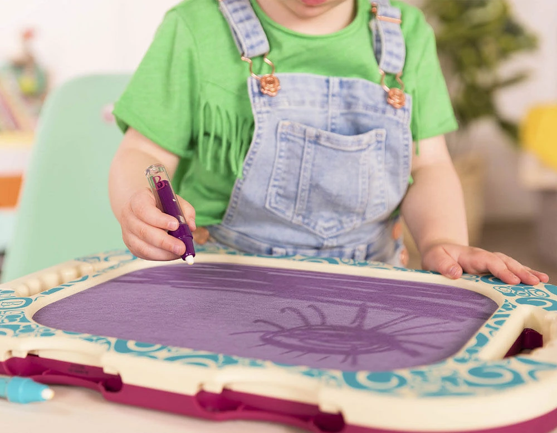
**Question:** Which is at a greater distance from the camera, the copper buckle at pixel (265, 79) or the purple marker pen at pixel (170, 207)?
**Answer:** copper buckle

**Question:** Now determine: the spot at pixel (355, 131) or the spot at pixel (268, 329), which is farther from the camera?
**Answer:** spot at pixel (355, 131)

**Question:** From the camera, how far is the spot at pixel (335, 190)? Use mm. Just the number.
**Answer:** 1156

**Question:** What is the Euclidean distance between the purple marker pen at pixel (170, 207) and the copper buckle at pixel (265, 79)? Use mm. Just the number.
**Answer:** 257

**Question:** Estimate the true distance between the spot at pixel (335, 190) and the spot at pixel (355, 131). Use mm. Just the number.
**Answer:** 70

**Question:** Tell me how far into the scene the spot at pixel (409, 199) sits, measured from the camera. Use mm. Just the number.
**Answer:** 1212

